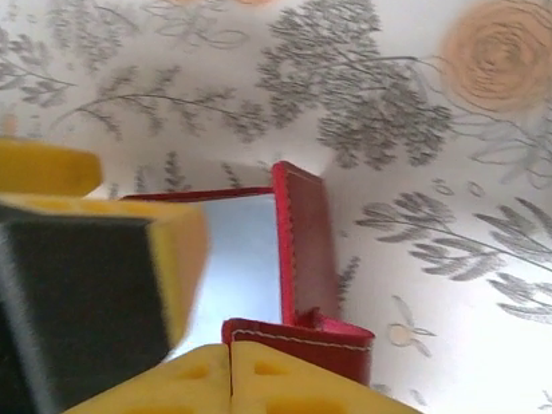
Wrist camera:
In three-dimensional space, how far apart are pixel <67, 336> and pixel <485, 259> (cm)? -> Around 13.7 centimetres, point to point.
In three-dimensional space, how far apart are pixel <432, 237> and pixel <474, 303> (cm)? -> Around 2.5 centimetres, point to point.
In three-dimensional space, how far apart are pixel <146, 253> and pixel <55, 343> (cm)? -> Around 2.8 centimetres, point to point.
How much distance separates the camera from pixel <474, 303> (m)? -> Roughly 0.186 metres.
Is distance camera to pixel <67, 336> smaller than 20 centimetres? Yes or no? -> Yes
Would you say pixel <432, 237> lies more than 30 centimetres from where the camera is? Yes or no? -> No
